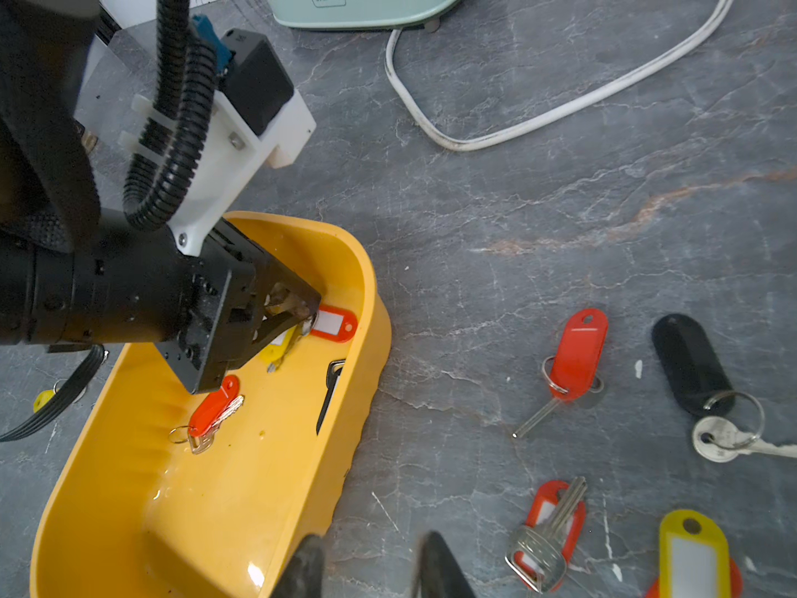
my fingertips and the yellow tag at pixel x=696, y=574, less than 0.3 metres apart?
Options: No | Yes
Yes
